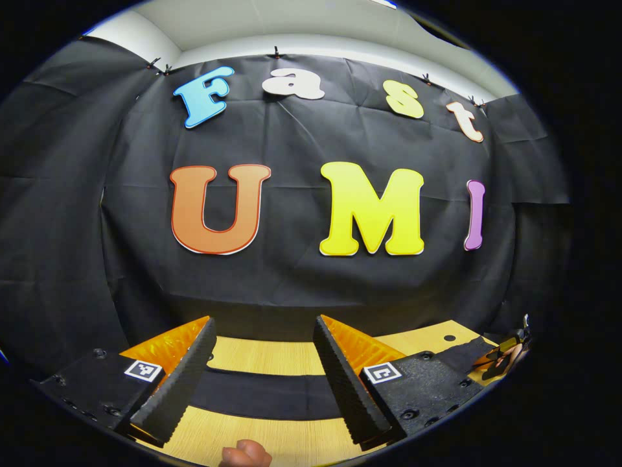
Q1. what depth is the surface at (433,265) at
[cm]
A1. I'd say 64.1 cm.

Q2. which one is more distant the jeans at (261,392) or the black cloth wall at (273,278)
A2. My answer is the black cloth wall.

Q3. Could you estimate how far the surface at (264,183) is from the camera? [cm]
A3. Maybe 59.8 cm.

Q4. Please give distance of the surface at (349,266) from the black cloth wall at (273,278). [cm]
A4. Looks like 24.0 cm.

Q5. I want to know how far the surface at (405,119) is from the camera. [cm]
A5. The surface at (405,119) sits about 67.1 cm away.

